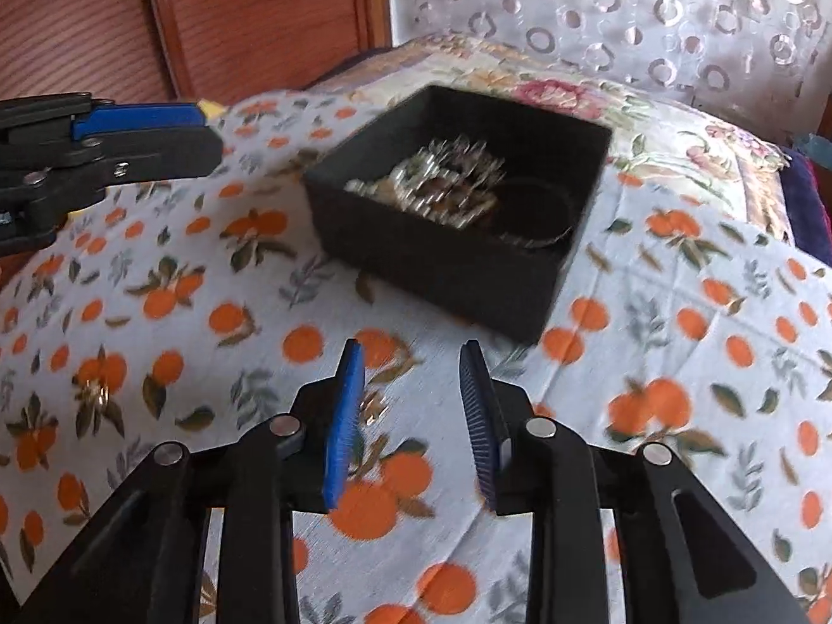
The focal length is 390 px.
I'd like to know the width of the black square box. Tell me briefly.
The true width of the black square box is 13.8 centimetres.
From the camera, how far is the black square box? Tell me briefly.
The range from the camera to the black square box is 16.4 centimetres.
